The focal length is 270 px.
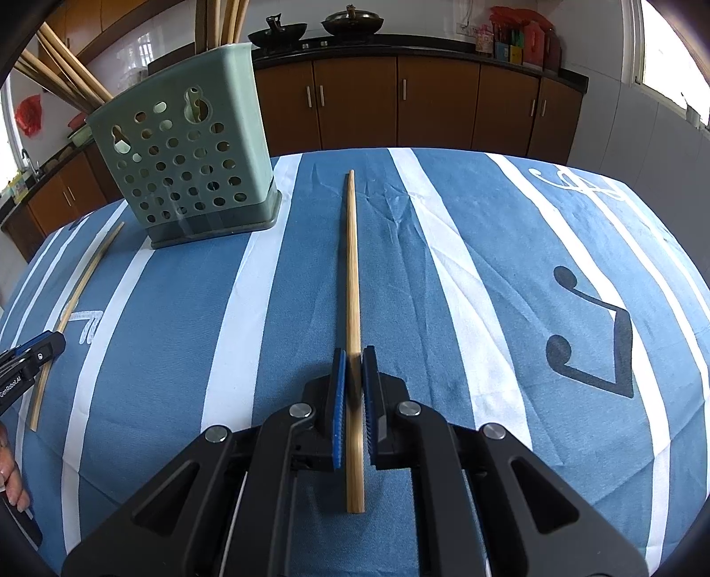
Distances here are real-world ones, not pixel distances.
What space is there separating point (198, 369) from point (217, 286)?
0.199ft

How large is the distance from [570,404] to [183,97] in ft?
0.933

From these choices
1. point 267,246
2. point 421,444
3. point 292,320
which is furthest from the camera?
point 267,246

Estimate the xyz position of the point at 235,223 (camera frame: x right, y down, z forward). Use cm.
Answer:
(-9.5, -5.2, 20.1)

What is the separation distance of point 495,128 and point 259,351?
1.556 meters

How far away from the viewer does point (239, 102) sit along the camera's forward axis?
0.423 feet

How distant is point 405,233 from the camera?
192 mm

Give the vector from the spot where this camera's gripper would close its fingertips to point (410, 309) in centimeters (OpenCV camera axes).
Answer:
(3.0, -2.5, 2.1)

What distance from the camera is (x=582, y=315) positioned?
136mm

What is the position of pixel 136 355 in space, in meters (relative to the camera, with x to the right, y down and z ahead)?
(-0.144, 0.044, 0.134)

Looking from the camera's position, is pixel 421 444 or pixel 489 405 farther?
pixel 489 405

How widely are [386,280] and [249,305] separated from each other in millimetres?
84

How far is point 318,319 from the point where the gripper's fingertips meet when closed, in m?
0.034

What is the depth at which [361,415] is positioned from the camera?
0.110 m

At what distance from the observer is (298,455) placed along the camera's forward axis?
64mm

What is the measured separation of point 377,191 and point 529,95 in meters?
1.484

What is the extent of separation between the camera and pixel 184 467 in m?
0.050

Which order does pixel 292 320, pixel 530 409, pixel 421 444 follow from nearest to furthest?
pixel 421 444 < pixel 530 409 < pixel 292 320

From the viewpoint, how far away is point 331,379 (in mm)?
97

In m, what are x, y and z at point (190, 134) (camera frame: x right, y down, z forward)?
(-0.108, -0.101, 0.135)

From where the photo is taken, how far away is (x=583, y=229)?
0.653 feet

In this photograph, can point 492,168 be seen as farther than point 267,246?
Yes

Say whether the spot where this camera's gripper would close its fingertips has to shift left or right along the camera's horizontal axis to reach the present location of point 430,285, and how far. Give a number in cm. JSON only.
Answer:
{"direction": "right", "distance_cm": 4.4}

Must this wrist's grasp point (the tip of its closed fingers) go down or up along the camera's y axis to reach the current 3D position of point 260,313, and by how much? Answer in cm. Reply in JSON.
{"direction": "up", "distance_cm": 2.2}

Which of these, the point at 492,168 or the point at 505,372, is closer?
the point at 505,372

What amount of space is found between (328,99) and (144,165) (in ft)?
3.905

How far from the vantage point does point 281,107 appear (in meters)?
1.047
